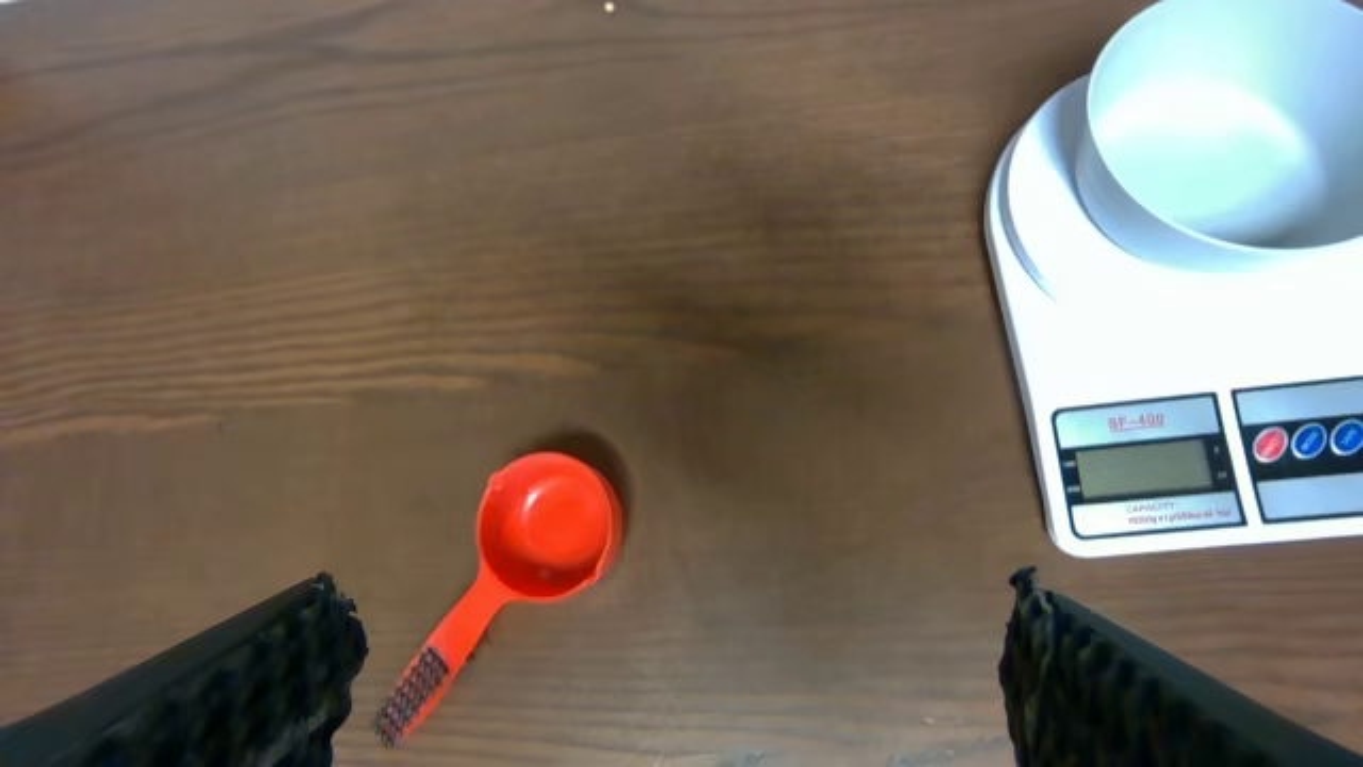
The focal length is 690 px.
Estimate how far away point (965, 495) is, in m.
0.312
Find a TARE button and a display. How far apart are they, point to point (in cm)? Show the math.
TARE button: pixel (1308, 439), depth ≈ 28.1 cm
Display: pixel (1161, 467), depth ≈ 28.7 cm
Offset in the image plane ≈ 5.8 cm
Depth offset = 28.7 - 28.1 = 0.6 cm
Distance = sqrt(offset in the image plane^2 + depth offset^2) = sqrt(5.8^2 + 0.6^2) = 5.8 cm
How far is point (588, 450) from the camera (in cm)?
34.5
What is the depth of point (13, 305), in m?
0.429
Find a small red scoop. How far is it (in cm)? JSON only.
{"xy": [550, 518], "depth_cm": 32.9}
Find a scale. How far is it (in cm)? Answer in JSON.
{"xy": [1189, 363], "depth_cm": 29.1}
